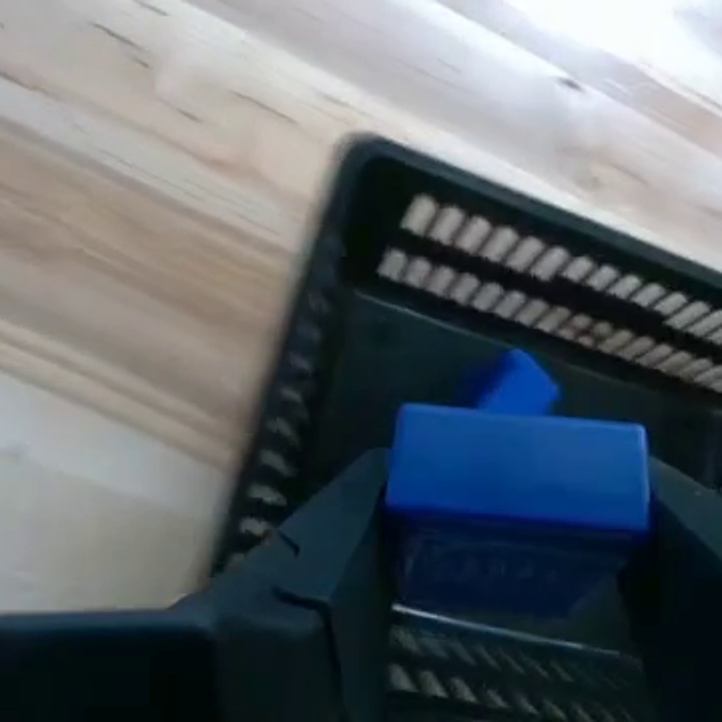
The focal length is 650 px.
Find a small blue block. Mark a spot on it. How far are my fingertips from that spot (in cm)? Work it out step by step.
Where the fingertips would meet: at (513, 470), depth ≈ 10.9 cm
Small blue block: at (510, 388), depth ≈ 17.0 cm
Ahead = object depth - fingertip depth = 17.0 - 10.9 = 6.1 cm
Right of the fingertips ≈ 0.5 cm
Down from the fingertips ≈ -1.1 cm
Distance = sqrt(ahead^2 + right^2 + down^2) = sqrt(6.1^2 + 0.5^2 + (-1.1)^2) = 6.2 cm
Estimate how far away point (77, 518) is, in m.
0.154
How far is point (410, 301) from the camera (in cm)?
18.4
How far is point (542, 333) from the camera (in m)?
0.190
